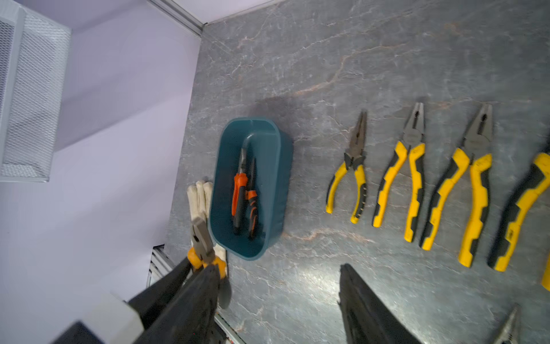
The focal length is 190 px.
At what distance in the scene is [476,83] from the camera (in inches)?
9.51

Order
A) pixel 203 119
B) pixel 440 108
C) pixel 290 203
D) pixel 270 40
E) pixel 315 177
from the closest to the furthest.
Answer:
pixel 440 108 < pixel 315 177 < pixel 290 203 < pixel 270 40 < pixel 203 119

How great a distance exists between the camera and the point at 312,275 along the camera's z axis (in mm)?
345

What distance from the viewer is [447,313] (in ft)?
0.79

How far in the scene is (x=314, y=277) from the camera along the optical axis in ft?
1.12

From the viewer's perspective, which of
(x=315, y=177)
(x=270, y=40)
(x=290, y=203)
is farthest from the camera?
(x=270, y=40)

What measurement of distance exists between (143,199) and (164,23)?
0.51 meters

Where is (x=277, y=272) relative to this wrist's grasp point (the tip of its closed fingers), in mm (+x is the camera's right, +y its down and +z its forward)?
(3, 145, 291)

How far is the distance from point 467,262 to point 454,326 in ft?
0.26

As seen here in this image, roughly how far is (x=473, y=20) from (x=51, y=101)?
25.27 inches

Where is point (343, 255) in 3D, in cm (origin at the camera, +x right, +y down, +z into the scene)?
(11.0, 13.6, 31.7)

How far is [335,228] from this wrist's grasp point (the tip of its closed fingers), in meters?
0.26

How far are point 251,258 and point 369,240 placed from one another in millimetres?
197

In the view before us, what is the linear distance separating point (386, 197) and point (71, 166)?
2.341 ft

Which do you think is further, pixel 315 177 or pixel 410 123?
pixel 315 177

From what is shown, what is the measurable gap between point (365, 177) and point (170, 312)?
0.987 feet

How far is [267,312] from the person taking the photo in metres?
0.39

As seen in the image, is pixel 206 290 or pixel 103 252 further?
pixel 103 252

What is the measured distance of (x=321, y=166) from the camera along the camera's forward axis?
1.146 feet

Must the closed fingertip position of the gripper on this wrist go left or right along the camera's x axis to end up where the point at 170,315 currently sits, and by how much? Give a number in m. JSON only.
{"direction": "left", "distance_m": 0.035}

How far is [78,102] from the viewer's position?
0.47 metres

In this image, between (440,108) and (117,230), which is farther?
(117,230)

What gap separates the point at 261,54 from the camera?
45.6 centimetres

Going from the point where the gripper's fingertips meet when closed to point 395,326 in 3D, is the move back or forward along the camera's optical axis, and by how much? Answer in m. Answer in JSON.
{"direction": "back", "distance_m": 0.035}

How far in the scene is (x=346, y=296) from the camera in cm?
8.6

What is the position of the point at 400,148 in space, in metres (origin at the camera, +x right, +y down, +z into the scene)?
(0.174, -0.024, 0.270)

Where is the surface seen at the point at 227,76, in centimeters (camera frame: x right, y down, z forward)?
(-13.0, -22.9, 52.1)
